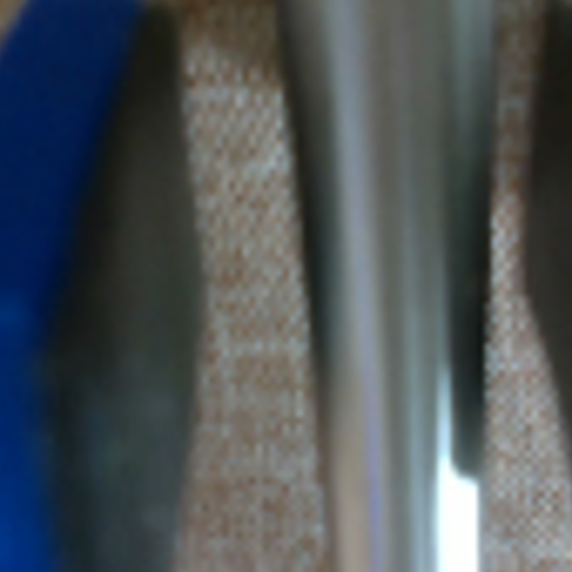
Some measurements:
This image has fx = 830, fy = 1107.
Query: I'd like the distance from the camera to point (508, 541).
(a) 0.247 m (b) 0.433 m
Result: b
Query: Point (508, 541) and point (225, 117): distance?
(a) 0.310 m (b) 0.221 m
Result: b
Query: I'd like the distance from the camera to point (225, 117).
(a) 0.665 m (b) 0.220 m (c) 0.127 m (d) 0.383 m
Result: d
Query: Estimate depth: point (548, 521).
(a) 0.279 m (b) 0.428 m (c) 0.182 m (d) 0.656 m
Result: b
Query: What distance separates point (225, 124) from the camera?
(a) 0.384 m (b) 1.592 m (c) 0.782 m
Result: a
Query: Not the pixel distance, the real one: how far is point (548, 521) from point (225, 124)?
(a) 0.108 m (b) 0.226 m (c) 0.473 m (d) 0.991 m
Result: b
